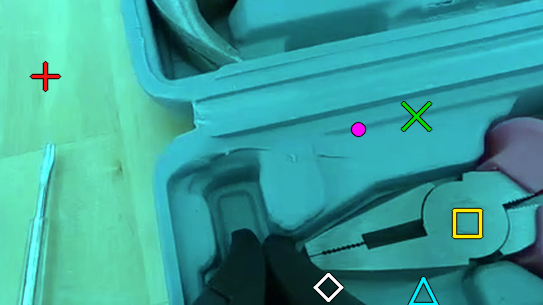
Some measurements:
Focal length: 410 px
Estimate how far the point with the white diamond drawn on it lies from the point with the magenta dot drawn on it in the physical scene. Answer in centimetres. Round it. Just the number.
5
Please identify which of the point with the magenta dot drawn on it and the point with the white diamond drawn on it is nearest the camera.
point with the white diamond drawn on it
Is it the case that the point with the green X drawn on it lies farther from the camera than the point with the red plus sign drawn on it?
no
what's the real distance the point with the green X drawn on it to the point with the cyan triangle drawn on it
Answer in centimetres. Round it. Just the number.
5
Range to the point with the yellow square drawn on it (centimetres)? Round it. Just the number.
11
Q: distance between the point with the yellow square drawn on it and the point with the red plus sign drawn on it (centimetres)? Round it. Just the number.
14
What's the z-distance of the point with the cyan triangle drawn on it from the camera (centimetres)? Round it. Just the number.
11
